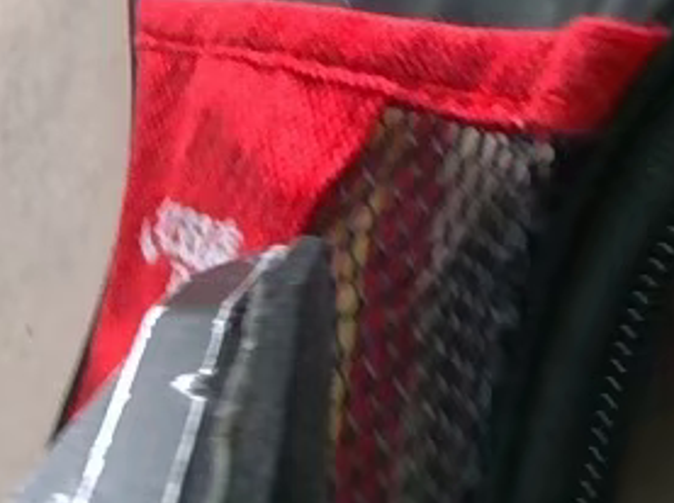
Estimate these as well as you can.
Query: Distance of the spot at (305, 314) from the lens in cm? No need to be exact. Write numbers in words.
Result: Eight centimetres
Query: How far away does the spot at (502, 88) sit from the point where this was shot in cm? No need to be exact. Write numbers in words.
Result: Nine centimetres
Query: the camera and the spot at (237, 300) less than 10 centimetres apart?
Result: Yes
